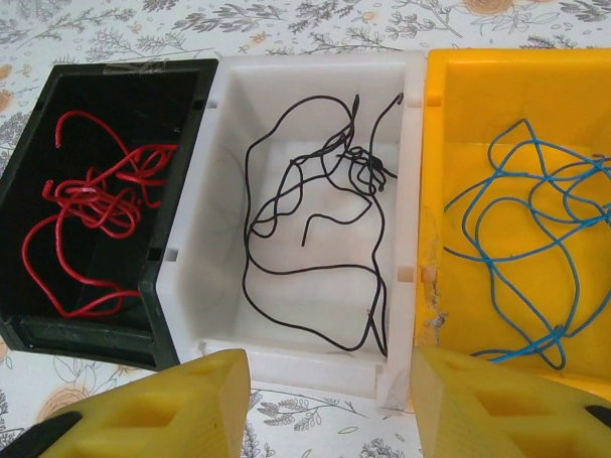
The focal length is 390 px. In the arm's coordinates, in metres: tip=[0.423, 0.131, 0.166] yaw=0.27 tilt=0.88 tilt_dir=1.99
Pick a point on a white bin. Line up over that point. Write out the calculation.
White bin: at (216, 176)
Going straight down, the gripper lands at: (368, 380)
Gap right in the picture: about -0.074 m
Gap up in the picture: about 0.104 m
Picture right, in the arm's axes = (cos(yaw), sin(yaw)) = (cos(0.27), sin(0.27)) = (0.964, 0.267)
Picture up, in the arm's axes = (-sin(yaw), cos(yaw)) = (-0.267, 0.964)
Move = gap right * picture right + gap up * picture up = -0.074 * (0.964, 0.267) + 0.104 * (-0.267, 0.964) = (-0.099, 0.080) m
Goal = tip + move = (0.423, 0.131) + (-0.099, 0.080) = (0.324, 0.211) m
Length of the move = sqrt((-0.099)^2 + 0.080^2) = 0.127 m
Already lined up (within 0.02 m)? 0.127 >= 0.02, so no
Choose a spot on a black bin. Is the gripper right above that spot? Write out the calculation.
Black bin: at (20, 191)
Going straight down, the gripper lands at: (368, 380)
Gap right in the picture: about -0.197 m
Gap up in the picture: about 0.108 m
Picture right, in the arm's axes = (cos(yaw), sin(yaw)) = (cos(0.27), sin(0.27)) = (0.964, 0.267)
Picture up, in the arm's axes = (-sin(yaw), cos(yaw)) = (-0.267, 0.964)
Move = gap right * picture right + gap up * picture up = -0.197 * (0.964, 0.267) + 0.108 * (-0.267, 0.964) = (-0.219, 0.052) m
Goal = tip + move = (0.423, 0.131) + (-0.219, 0.052) = (0.204, 0.183) m
Length of the move = sqrt((-0.219)^2 + 0.052^2) = 0.225 m
Lined up (within 0.02 m)? 0.225 >= 0.02, so no
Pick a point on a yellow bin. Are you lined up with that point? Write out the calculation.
Yellow bin: at (604, 86)
Going straight down, the gripper lands at: (368, 380)
Gap right in the picture: about 0.133 m
Gap up in the picture: about 0.135 m
Picture right, in the arm's axes = (cos(yaw), sin(yaw)) = (cos(0.27), sin(0.27)) = (0.964, 0.267)
Picture up, in the arm's axes = (-sin(yaw), cos(yaw)) = (-0.267, 0.964)
Move = gap right * picture right + gap up * picture up = 0.133 * (0.964, 0.267) + 0.135 * (-0.267, 0.964) = (0.092, 0.166) m
Goal = tip + move = (0.423, 0.131) + (0.092, 0.166) = (0.515, 0.297) m
Length of the move = sqrt(0.092^2 + 0.166^2) = 0.190 m
Lined up (within 0.02 m)? 0.190 >= 0.02, so no
